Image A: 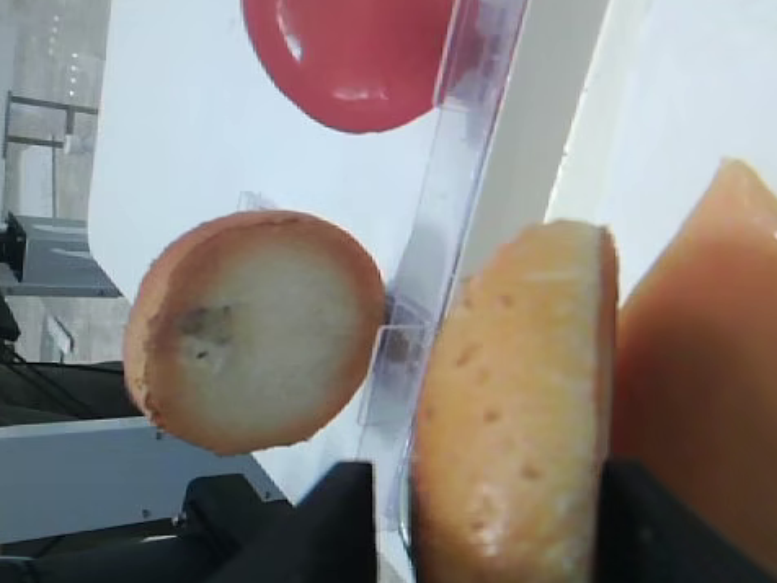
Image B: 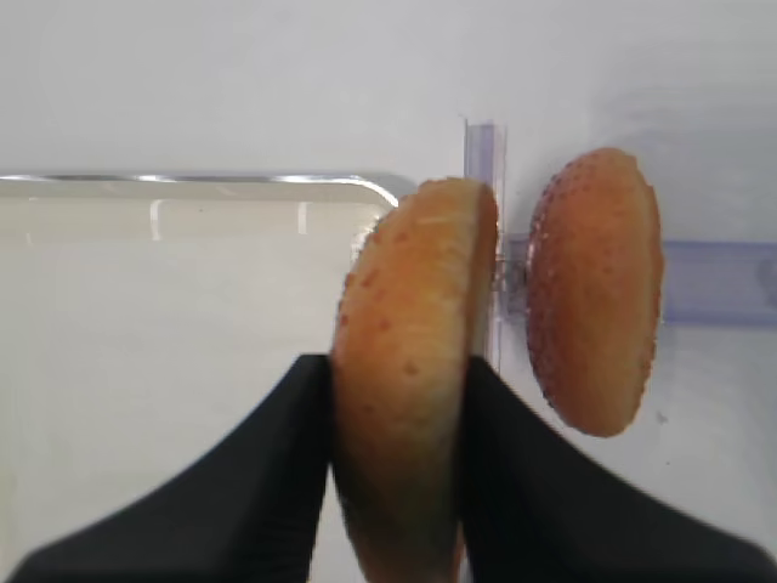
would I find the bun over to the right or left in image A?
left

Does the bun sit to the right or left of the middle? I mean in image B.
right

